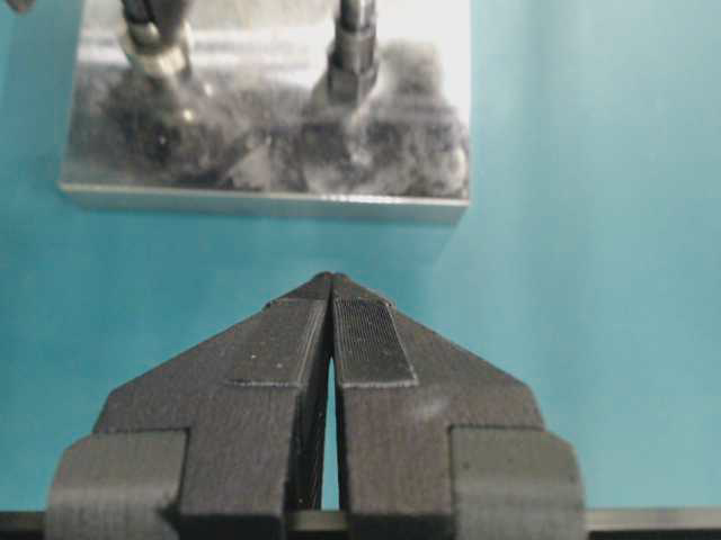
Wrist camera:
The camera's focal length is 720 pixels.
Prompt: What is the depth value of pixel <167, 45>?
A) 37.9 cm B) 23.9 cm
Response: B)

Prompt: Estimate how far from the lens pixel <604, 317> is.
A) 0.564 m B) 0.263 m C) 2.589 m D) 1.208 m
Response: B)

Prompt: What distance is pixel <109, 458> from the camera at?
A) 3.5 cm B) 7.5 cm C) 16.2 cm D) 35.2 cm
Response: B)

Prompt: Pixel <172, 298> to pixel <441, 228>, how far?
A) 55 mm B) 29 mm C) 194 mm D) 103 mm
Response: D)

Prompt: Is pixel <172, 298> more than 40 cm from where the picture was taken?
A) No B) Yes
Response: A)

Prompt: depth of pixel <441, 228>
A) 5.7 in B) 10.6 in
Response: B)

